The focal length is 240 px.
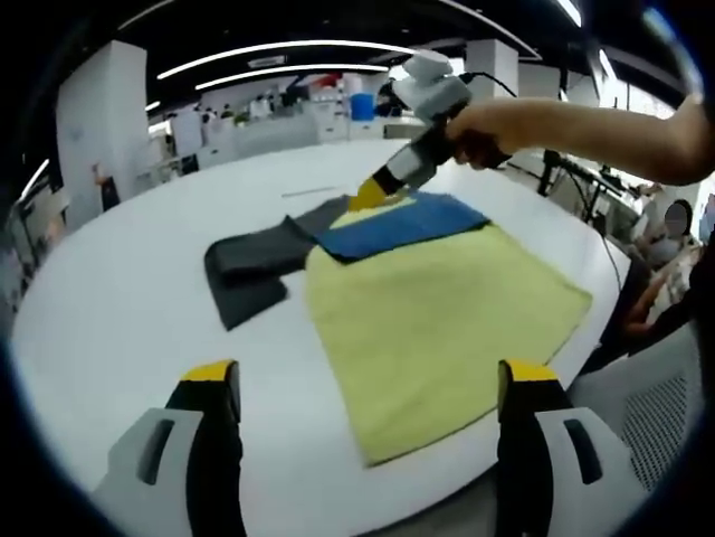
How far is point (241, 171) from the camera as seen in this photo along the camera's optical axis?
715 mm

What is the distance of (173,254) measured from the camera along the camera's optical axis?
0.35m

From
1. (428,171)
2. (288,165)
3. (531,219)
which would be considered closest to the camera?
(428,171)

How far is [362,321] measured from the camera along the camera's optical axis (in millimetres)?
245

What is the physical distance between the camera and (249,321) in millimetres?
245

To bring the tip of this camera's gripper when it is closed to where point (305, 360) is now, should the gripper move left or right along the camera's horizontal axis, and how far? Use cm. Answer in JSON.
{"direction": "left", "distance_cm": 5.7}

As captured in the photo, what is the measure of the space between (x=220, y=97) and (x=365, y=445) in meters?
6.55

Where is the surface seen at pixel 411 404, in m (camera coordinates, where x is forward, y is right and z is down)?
(0.169, 0.036, 0.114)

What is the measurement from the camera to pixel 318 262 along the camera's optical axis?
321 mm

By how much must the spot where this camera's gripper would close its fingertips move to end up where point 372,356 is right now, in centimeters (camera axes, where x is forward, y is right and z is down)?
(8.7, 0.7, 3.5)

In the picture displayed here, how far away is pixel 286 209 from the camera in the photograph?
1.470 ft

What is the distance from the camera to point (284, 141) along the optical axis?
1.07 metres

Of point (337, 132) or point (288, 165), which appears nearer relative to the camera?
point (288, 165)

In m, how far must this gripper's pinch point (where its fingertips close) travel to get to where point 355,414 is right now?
0.08

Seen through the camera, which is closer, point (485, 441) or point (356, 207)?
point (485, 441)

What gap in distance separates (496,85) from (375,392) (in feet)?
14.66

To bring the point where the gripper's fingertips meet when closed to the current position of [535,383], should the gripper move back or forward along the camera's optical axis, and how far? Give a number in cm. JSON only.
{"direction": "back", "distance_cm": 5.4}

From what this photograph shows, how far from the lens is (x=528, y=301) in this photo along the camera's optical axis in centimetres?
25.8

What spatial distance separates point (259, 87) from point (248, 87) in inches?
11.28

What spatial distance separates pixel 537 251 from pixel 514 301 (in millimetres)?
167

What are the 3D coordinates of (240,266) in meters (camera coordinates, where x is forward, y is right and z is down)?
(0.284, -0.169, 0.002)

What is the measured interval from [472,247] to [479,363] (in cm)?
21.1

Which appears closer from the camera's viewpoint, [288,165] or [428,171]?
[428,171]

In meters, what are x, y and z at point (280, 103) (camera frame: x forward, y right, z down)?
(4.468, -2.086, -3.876)

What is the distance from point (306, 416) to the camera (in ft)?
0.54

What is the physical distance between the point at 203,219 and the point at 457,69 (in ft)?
17.39

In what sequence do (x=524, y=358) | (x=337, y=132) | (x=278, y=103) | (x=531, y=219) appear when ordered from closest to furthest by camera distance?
(x=524, y=358) < (x=531, y=219) < (x=337, y=132) < (x=278, y=103)
